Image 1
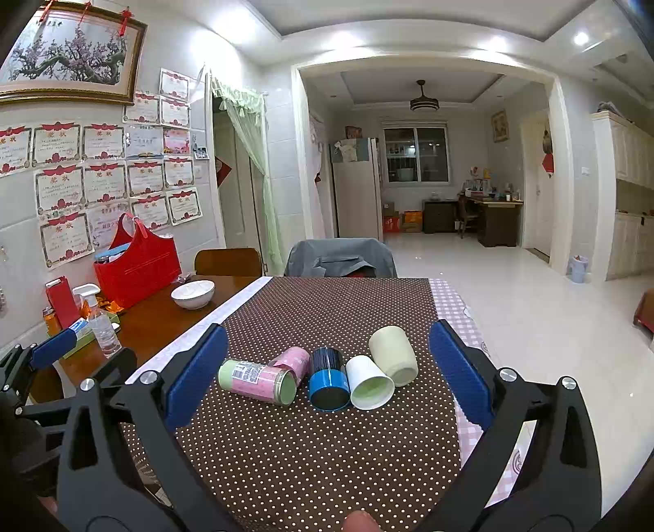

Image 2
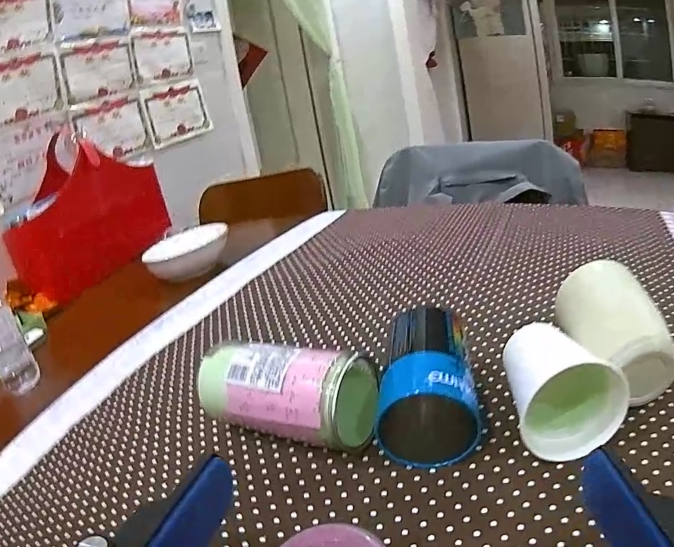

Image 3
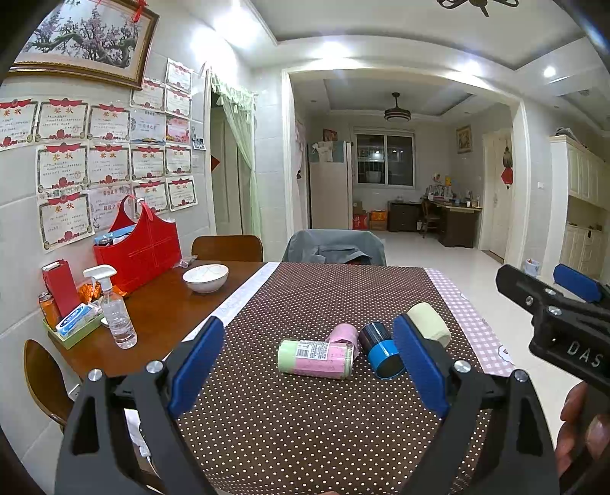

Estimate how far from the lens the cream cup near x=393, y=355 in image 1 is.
403 mm.
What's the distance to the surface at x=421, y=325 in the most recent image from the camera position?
437 mm.
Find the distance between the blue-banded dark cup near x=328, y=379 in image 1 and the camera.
365 mm.
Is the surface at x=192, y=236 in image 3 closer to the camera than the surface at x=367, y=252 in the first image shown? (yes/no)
No.
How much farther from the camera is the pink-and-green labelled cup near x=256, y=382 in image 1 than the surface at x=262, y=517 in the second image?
112 mm.
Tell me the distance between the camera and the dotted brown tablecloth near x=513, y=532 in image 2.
203 mm.
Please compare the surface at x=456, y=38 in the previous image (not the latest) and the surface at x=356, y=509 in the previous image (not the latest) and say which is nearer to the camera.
The surface at x=356, y=509 in the previous image (not the latest).
